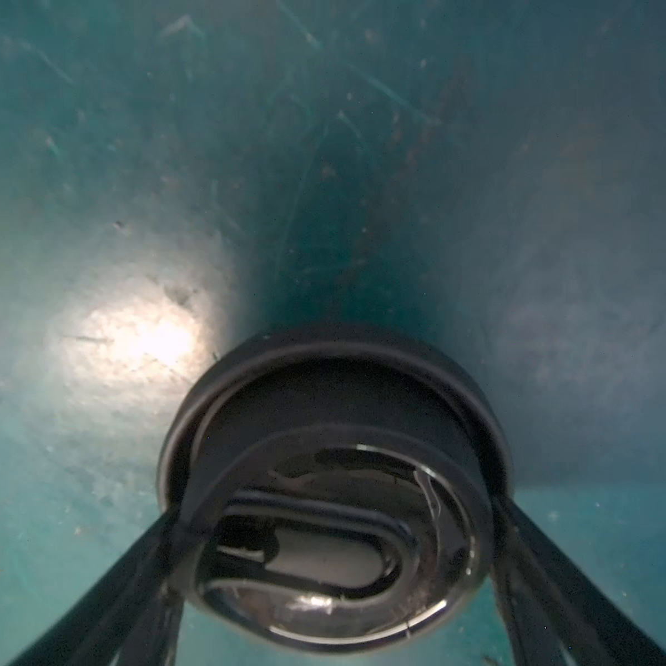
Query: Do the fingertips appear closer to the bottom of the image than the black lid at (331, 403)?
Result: Yes.
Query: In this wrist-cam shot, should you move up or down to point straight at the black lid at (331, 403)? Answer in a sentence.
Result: For the fingers to point right at the black lid at (331, 403), the wrist-cam view says move up.
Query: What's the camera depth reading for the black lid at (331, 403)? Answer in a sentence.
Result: Along the camera's viewing axis, the black lid at (331, 403) is 7.5 cm out.
